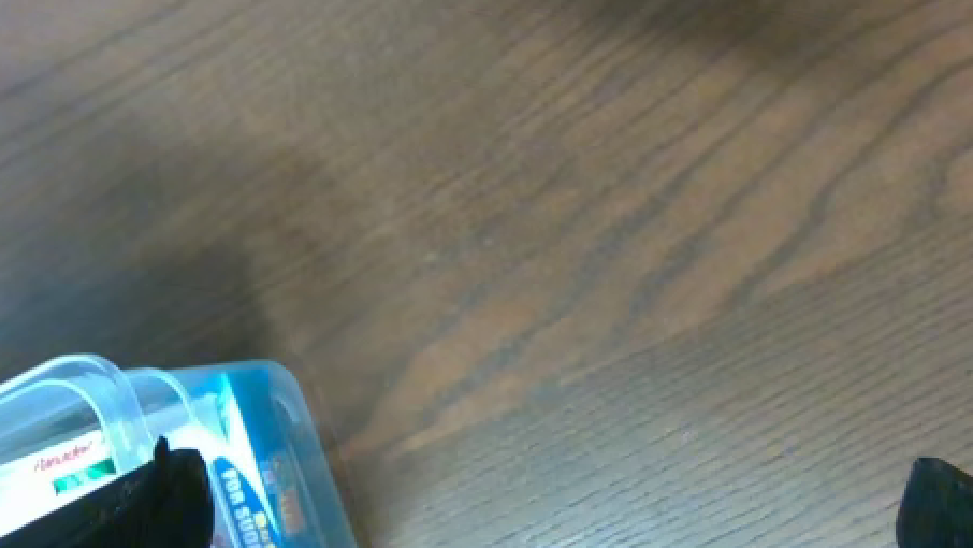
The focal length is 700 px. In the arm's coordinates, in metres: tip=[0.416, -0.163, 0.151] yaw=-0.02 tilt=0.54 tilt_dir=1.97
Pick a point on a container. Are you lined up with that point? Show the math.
Container: pixel (33, 443)
Where the gripper would land: (660, 379)
Offset right in the picture: about -0.193 m
Offset up in the picture: about -0.020 m
Picture right, in the arm's axes = (cos(yaw), sin(yaw)) = (cos(-0.02), sin(-0.02)) = (1.000, -0.020)
Picture up, in the arm's axes = (-sin(yaw), cos(yaw)) = (0.020, 1.000)
Move = offset right * picture right + offset up * picture up = -0.193 * (1.000, -0.020) + (-0.020) * (0.020, 1.000) = (-0.193, -0.016) m
New position = tip + move = (0.416, -0.163) + (-0.193, -0.016) = (0.223, -0.179) m
Distance to move = sqrt((-0.193)^2 + (-0.016)^2) = 0.194 m
Lined up (within 0.02 m)? 0.194 >= 0.02, so no
